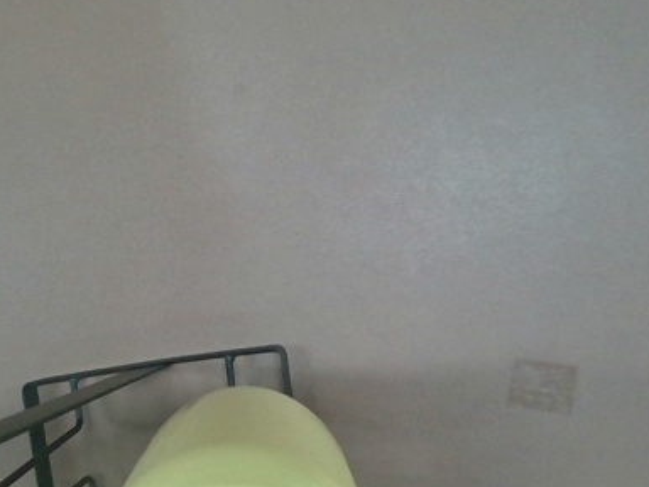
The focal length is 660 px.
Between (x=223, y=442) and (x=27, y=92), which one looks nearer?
(x=223, y=442)

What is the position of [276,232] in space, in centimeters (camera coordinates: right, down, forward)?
(-2.4, -0.5, 31.7)

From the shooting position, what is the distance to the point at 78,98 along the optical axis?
0.325 metres

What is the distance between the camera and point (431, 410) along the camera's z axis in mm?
308

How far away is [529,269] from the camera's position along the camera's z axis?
0.311m

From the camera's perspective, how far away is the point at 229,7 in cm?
32.5

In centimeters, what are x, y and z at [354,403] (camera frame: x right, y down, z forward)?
(1.4, 7.7, 31.0)

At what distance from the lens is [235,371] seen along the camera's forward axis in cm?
31.2

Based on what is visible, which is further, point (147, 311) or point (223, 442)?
point (147, 311)

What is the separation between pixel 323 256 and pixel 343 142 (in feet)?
0.180

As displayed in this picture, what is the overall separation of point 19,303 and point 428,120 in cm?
22.0

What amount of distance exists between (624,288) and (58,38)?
0.298 m

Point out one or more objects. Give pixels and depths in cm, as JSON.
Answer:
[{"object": "rack", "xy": [102, 389], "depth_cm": 30.0}]

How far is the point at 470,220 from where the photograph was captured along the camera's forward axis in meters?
0.314

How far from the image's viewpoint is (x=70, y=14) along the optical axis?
328 millimetres

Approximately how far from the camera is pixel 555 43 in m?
0.318

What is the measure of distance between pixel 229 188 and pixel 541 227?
0.488 feet
